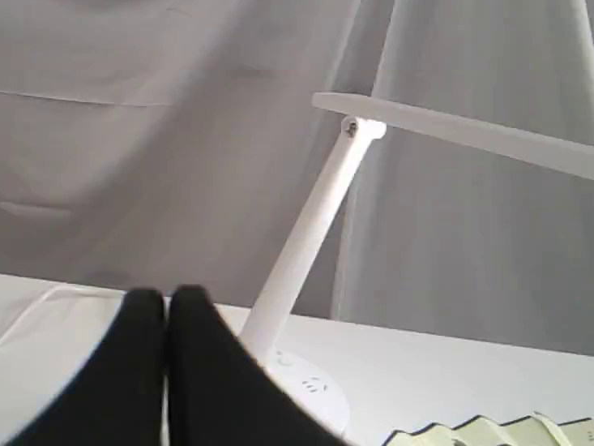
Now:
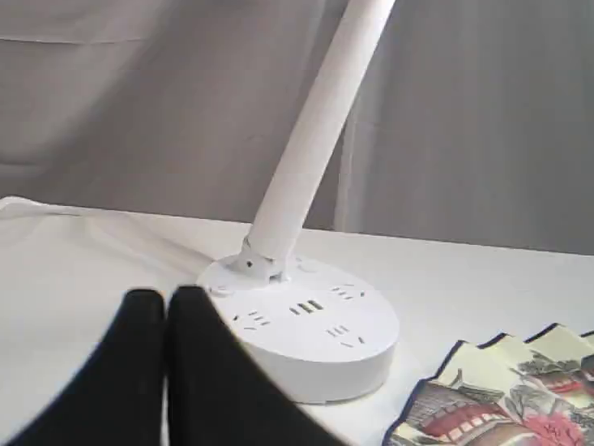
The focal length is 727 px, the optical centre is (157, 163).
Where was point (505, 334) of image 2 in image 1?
[435, 423]
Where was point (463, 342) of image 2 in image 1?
[398, 431]
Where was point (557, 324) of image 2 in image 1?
[480, 416]
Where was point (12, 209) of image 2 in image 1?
[57, 295]
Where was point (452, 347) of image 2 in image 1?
[389, 435]
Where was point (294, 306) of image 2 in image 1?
hidden
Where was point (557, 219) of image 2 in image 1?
[542, 280]
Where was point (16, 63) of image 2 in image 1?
[56, 120]
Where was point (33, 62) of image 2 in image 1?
[71, 119]
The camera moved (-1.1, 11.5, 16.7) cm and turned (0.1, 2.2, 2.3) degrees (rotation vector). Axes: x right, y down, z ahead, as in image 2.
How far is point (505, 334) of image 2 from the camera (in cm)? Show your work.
Same point in image 1: (435, 423)
Lens distortion: small
With the camera's turn undone = (435, 423) rotated by (-0.1, -2.2, -2.3) degrees = (414, 410)
Shift in x = 414 − 505 = -91 px
Pixels from centre = 414 − 157 = 257 px
Depth = (focal length × move right − pixels from centre × move ahead) ÷ shift = (727 × (-1.1) − 257 × 16.7) ÷ (-91) = (-799.7 − 4291.9) ÷ (-91) = -5091.6 ÷ (-91) = 56.0 cm
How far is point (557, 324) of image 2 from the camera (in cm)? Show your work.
Same point in image 1: (480, 416)
Lens distortion: small
With the camera's turn undone = (480, 416) rotated by (-0.1, -2.2, -2.3) degrees = (457, 401)
Shift in x = 457 − 557 = -100 px
Pixels from centre = 457 − 157 = 300 px
Depth = (focal length × move right − pixels from centre × move ahead) ÷ shift = (727 × (-1.1) − 300 × 16.7) ÷ (-100) = (-799.7 − 5010) ÷ (-100) = -5809.7 ÷ (-100) = 58.1 cm
